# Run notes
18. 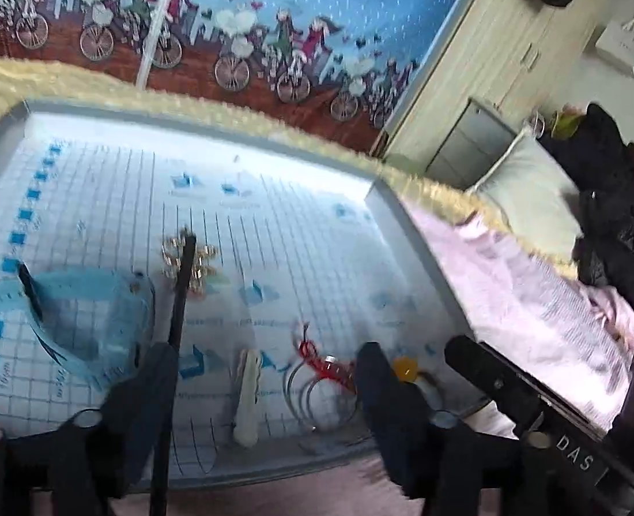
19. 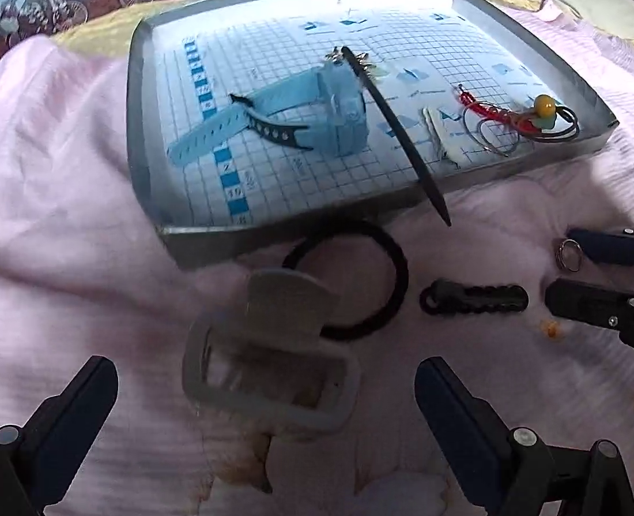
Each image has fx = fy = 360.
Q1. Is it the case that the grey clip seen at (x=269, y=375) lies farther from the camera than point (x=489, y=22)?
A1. no

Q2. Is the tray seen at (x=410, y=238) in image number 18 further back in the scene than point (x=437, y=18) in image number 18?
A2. no

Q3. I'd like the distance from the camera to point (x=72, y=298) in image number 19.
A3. 4.9 inches

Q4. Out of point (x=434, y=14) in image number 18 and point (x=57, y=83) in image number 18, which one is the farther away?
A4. point (x=434, y=14) in image number 18

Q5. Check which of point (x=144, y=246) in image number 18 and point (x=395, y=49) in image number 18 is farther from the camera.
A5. point (x=395, y=49) in image number 18

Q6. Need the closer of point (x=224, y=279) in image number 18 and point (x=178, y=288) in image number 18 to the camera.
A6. point (x=178, y=288) in image number 18

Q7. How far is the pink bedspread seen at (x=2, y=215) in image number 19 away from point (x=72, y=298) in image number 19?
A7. 3.5 inches

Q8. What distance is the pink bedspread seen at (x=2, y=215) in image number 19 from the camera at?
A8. 5.6 inches

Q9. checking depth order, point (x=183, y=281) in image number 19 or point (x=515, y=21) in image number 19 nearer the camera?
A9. point (x=183, y=281) in image number 19

